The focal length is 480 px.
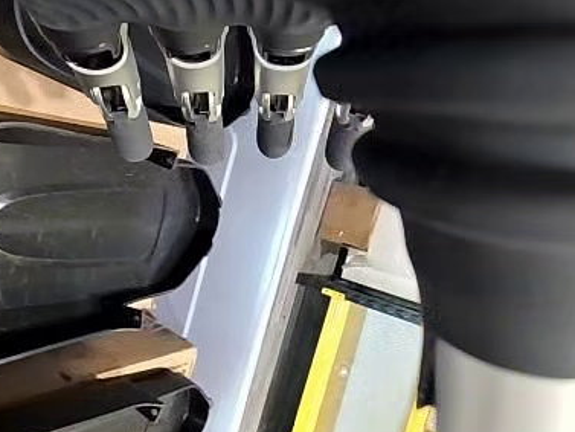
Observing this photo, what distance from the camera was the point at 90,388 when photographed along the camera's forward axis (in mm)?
313

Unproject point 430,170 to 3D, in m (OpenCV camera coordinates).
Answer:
(0.017, -0.005, 0.060)

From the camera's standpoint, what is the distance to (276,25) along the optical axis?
0.10m

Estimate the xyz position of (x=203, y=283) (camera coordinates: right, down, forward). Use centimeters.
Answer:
(-9.2, 7.4, 50.9)

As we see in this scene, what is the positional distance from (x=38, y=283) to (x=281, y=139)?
9.30 inches

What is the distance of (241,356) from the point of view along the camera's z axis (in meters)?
0.48

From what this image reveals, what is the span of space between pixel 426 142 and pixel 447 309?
0.070ft

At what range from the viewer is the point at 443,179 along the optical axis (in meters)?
0.06

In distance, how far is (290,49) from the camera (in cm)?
13.5

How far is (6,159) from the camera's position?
0.28 m

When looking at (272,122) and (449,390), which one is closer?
(449,390)

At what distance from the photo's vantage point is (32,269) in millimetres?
311

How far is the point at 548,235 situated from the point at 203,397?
420mm

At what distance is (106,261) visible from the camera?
1.226 ft

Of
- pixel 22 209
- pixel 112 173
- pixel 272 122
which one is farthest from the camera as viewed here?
pixel 112 173

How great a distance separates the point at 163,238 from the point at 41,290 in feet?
0.45

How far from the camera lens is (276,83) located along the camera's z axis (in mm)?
147

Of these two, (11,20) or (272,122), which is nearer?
(272,122)

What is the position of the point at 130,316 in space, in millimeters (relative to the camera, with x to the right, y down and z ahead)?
(-126, 81, 365)

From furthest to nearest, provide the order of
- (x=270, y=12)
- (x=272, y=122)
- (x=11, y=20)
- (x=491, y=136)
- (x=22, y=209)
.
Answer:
(x=22, y=209) → (x=11, y=20) → (x=272, y=122) → (x=270, y=12) → (x=491, y=136)

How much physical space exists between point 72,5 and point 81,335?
28.1 centimetres

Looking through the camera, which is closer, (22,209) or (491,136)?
(491,136)
